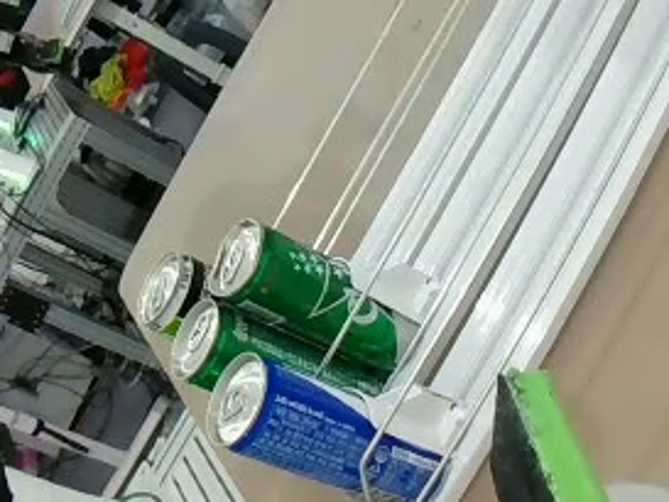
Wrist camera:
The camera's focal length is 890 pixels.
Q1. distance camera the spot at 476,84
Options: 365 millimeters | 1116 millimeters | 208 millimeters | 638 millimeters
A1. 638 millimeters

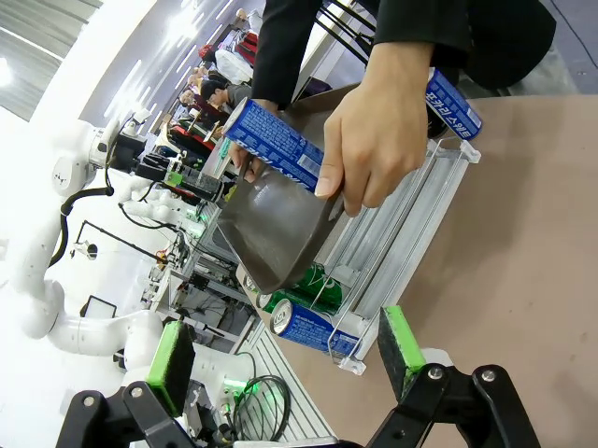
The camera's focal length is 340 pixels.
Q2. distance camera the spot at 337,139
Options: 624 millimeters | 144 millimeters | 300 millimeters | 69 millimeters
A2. 300 millimeters

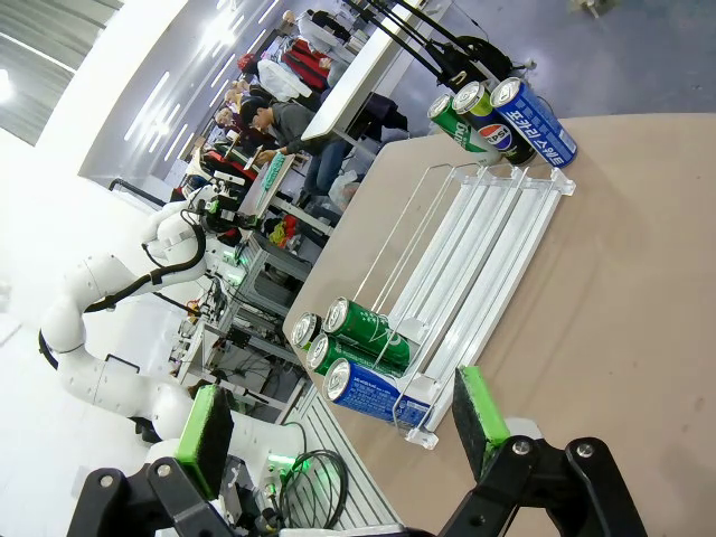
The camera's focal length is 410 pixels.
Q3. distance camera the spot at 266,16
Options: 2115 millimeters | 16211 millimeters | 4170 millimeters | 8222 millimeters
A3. 4170 millimeters

